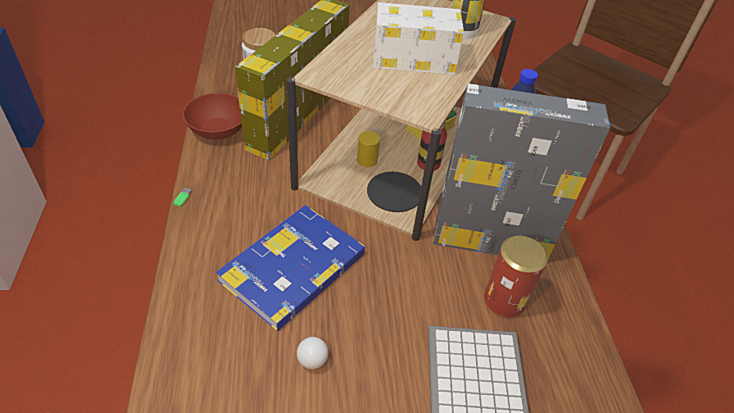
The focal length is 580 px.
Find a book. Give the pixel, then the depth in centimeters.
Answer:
[290, 266], 88.9 centimeters

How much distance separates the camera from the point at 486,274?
932mm

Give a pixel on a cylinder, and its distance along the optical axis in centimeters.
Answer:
(368, 149), 104.8 centimeters

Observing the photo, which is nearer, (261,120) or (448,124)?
(261,120)

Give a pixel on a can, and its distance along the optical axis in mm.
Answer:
[514,276], 804 mm

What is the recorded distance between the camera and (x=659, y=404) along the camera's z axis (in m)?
1.77

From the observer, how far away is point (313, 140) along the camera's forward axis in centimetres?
113.4

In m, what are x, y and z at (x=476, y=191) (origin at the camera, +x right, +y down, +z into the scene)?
(0.165, -0.023, 0.867)

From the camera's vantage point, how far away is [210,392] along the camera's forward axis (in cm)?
76.4

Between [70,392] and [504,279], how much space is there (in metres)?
1.43

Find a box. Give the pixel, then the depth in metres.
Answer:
[418,38], 0.869 metres

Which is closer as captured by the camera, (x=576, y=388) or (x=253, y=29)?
(x=576, y=388)

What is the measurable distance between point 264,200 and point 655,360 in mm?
1511

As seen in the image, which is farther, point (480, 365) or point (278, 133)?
point (278, 133)

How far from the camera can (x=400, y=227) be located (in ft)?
3.22

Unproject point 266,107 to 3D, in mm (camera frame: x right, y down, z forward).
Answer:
(-175, -172, 1000)

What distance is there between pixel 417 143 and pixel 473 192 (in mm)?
295

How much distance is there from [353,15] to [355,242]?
786mm

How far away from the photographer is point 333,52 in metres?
0.93

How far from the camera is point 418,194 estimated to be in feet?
3.39

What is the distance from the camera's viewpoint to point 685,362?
6.175 feet
